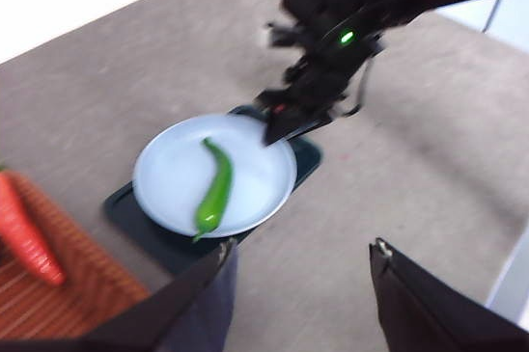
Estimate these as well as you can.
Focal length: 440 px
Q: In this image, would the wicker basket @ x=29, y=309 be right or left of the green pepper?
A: Left.
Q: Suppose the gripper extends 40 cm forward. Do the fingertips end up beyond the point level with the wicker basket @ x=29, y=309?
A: Yes.
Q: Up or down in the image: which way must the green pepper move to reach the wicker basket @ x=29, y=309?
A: Down.
